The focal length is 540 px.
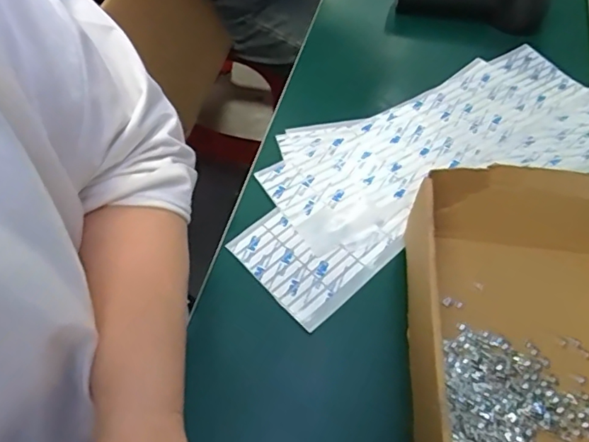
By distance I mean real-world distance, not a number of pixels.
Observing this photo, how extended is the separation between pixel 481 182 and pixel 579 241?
0.096 m

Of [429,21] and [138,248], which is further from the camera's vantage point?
[429,21]

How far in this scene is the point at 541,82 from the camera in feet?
1.809

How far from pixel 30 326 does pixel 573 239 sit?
1.271ft

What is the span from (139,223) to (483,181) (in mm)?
252

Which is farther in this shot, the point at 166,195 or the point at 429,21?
the point at 429,21

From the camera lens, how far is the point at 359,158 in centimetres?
47.5

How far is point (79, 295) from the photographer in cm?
28.3

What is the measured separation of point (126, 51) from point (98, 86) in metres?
0.054

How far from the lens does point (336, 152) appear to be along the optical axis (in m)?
0.476

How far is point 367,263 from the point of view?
0.426 m

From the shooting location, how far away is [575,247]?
1.427 ft

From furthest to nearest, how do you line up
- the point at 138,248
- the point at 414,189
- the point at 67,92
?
the point at 414,189 > the point at 138,248 > the point at 67,92

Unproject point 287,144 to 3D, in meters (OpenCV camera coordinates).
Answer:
(-0.007, -0.070, 0.481)

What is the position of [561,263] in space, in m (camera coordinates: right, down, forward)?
(0.211, 0.033, 0.439)

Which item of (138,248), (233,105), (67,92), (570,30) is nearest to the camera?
(67,92)

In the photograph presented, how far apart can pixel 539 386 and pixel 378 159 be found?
0.212m

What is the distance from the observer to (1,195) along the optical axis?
9.42 inches

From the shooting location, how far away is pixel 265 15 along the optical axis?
0.888 meters

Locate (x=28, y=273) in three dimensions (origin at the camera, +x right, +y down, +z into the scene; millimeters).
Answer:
(-122, 24, 247)

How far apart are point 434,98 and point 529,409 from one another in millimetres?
286

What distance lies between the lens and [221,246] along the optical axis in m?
0.419

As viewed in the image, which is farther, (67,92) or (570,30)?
(570,30)
